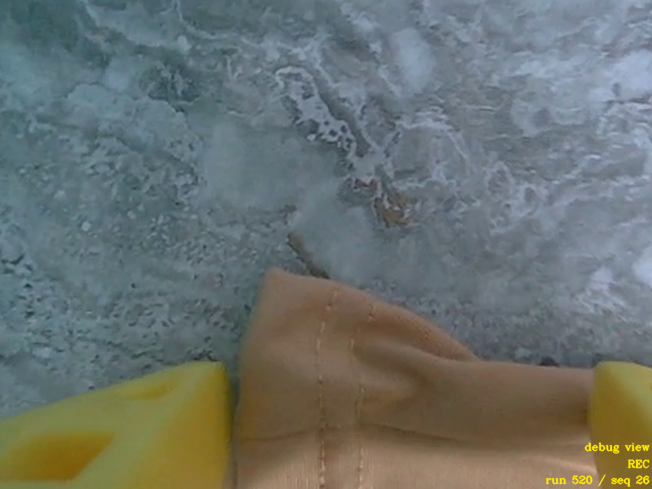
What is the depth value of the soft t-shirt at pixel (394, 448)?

97 millimeters

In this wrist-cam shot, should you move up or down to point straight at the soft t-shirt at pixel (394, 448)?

down

